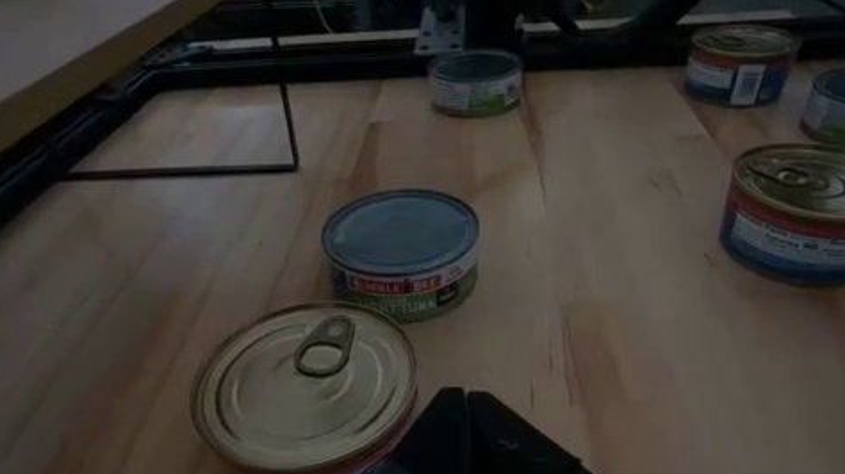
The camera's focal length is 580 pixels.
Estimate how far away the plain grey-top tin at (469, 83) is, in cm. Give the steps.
Real span ≈ 8.0 cm
Endpoints: (430, 83), (521, 83)
Span in pixels = 521 − 430 = 91 px
Distance = focal length × real span ÷ span in pixels = 580 × 8.0 ÷ 91 = 51.0 cm
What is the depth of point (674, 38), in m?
0.566
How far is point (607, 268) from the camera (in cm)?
32.9
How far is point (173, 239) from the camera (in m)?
0.386
